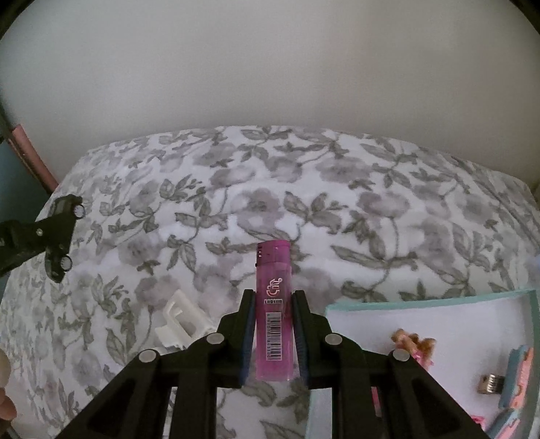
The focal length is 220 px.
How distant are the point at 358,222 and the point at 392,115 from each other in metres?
0.25

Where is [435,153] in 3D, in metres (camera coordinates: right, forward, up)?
(0.284, 0.298, 0.120)

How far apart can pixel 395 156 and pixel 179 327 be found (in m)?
0.36

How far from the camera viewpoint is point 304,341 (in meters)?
0.08

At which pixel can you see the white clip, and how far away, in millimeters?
(183,323), 196 millimeters

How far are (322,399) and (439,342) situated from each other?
0.404 ft

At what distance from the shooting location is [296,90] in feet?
1.18

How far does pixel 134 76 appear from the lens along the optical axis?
0.39 meters

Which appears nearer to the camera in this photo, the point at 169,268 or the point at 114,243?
the point at 169,268

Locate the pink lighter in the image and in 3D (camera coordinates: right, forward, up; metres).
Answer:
(273, 312), at (0.002, 0.114, -0.050)

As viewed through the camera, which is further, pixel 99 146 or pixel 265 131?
pixel 99 146

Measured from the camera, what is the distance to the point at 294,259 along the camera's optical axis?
0.703 ft

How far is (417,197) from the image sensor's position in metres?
0.25

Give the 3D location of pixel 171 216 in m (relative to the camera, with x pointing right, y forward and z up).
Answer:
(-0.136, 0.291, 0.006)

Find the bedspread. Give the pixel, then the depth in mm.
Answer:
(304, 199), 271 mm

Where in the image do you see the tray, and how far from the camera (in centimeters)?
(431,301), 15.1 centimeters

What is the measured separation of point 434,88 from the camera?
0.853 ft

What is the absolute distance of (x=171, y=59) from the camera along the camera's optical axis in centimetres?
34.9

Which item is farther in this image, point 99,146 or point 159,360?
point 99,146

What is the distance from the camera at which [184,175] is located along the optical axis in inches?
13.46
